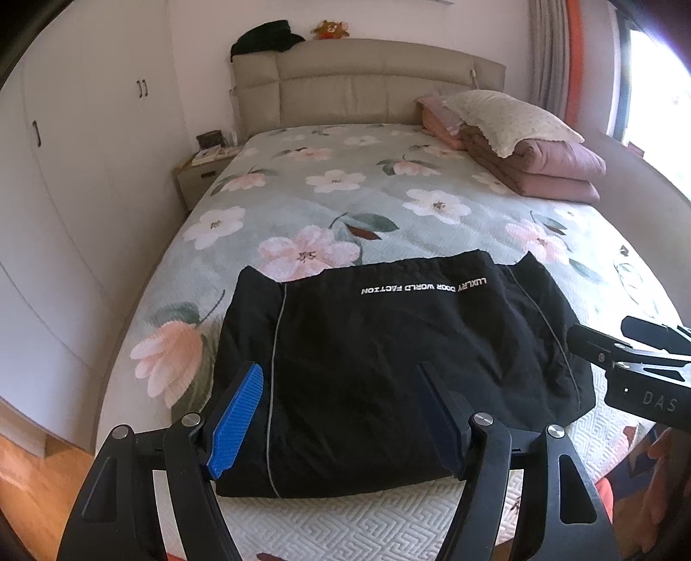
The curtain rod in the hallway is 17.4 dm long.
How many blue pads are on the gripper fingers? Just one
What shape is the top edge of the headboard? The top edge of the headboard is gently curved.
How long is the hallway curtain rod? The hallway curtain rod is 17.4 dm long.
Tell me the distance from the viewpoint to the bed at pixel 346,190. Tell me briefly. Close to 29.5 inches.
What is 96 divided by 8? 96 divided by 8 is 12.
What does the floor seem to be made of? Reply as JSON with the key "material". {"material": "wood"}
